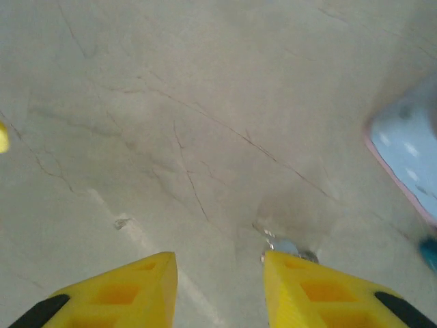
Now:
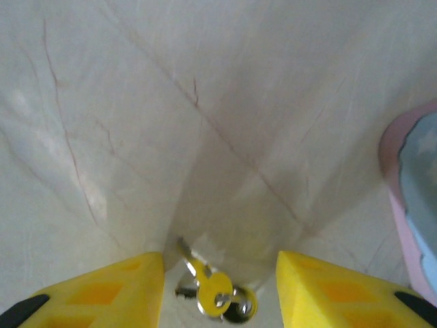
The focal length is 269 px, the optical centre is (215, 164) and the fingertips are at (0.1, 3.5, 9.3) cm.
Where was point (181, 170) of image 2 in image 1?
[249, 178]
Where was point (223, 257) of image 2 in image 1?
[285, 230]
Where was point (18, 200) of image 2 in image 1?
[166, 213]
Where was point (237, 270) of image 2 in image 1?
[297, 238]
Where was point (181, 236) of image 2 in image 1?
[255, 220]
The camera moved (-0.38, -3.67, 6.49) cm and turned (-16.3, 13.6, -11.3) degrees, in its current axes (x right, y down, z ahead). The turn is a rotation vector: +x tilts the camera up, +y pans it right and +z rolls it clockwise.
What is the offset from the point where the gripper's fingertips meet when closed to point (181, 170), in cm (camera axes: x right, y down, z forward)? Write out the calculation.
Same point in image 1: (249, 178)
Lens distortion: small
With the camera's turn undone = (249, 178) rotated by (16.3, -13.6, 11.3) degrees = (189, 101)
Shift in y = 101 - 170 = -69 px
Pixels from centre = 101 - 164 = -63 px
Depth = (focal length × move down - pixels from centre × move ahead) / shift = (269 × (-3.67) - (-63) × 6.49) / (-69) = (-987.23 - (-408.87)) / (-69) = -578.36 / (-69) = 8.4 cm
Right of the camera = (x - centre x) × depth / focal length = (181 - 215) × 8.4 / 269 = -1.1 cm
Down from the camera = (y - centre y) × depth / focal length = (170 - 164) × 8.4 / 269 = 0.2 cm
Offset = (right, down, depth) - fingertips = (-1.1, 0.2, 8.4) - (0.1, 3.5, 9.3) = (-1.2, -3.3, -0.9) cm
Between the fingers? no
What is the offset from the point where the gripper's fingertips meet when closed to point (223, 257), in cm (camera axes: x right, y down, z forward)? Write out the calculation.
Same point in image 1: (285, 230)
Lens distortion: small
With the camera's turn undone = (285, 230) rotated by (16.3, -13.6, 11.3) degrees = (212, 157)
Shift in y = 157 - 257 = -100 px
Pixels from centre = 157 - 164 = -7 px
Depth = (focal length × move down - pixels from centre × move ahead) / shift = (269 × (-3.67) - (-7) × 6.49) / (-100) = (-987.23 - (-45.43)) / (-100) = -941.8 / (-100) = 9.4 cm
Right of the camera = (x - centre x) × depth / focal length = (223 - 215) × 9.4 / 269 = 0.3 cm
Down from the camera = (y - centre y) × depth / focal length = (257 - 164) × 9.4 / 269 = 3.2 cm
Offset = (right, down, depth) - fingertips = (0.3, 3.2, 9.4) - (0.1, 3.5, 9.3) = (0.2, -0.3, 0.1) cm
Between the fingers? yes
